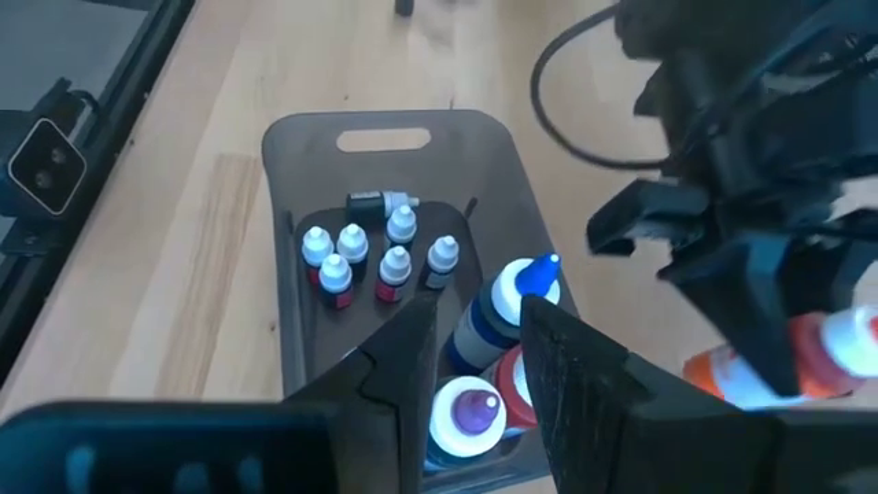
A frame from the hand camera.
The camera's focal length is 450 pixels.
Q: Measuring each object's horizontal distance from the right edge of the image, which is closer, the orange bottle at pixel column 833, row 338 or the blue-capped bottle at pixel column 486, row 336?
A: The orange bottle
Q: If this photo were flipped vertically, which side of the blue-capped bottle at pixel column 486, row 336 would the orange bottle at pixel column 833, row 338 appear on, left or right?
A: Right
